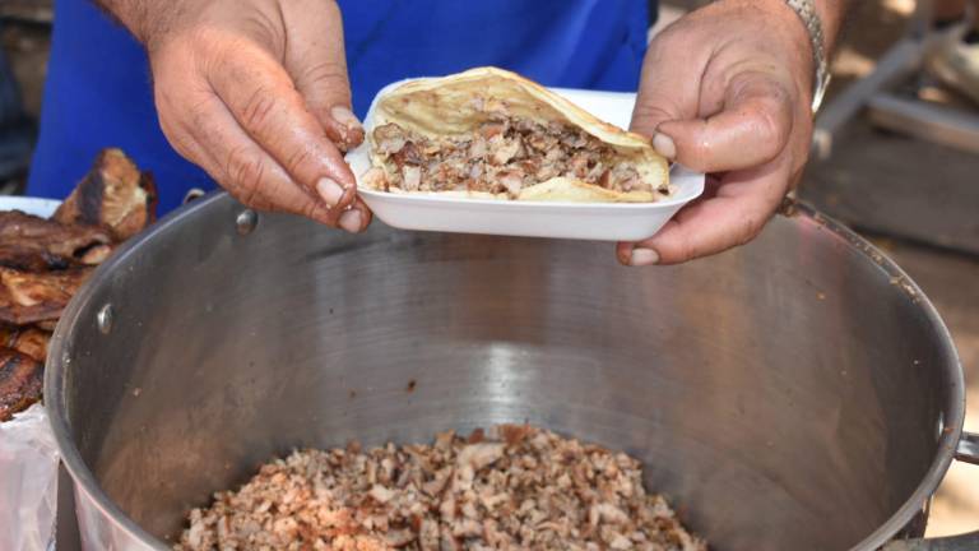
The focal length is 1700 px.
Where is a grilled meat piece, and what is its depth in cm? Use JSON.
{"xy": [112, 197], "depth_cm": 95.9}
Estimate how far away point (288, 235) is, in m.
0.951
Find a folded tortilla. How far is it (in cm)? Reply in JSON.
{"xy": [505, 144], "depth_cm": 87.6}
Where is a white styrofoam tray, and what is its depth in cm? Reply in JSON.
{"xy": [536, 211], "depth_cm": 81.2}
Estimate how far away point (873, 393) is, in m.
0.893
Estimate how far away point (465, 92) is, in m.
0.877
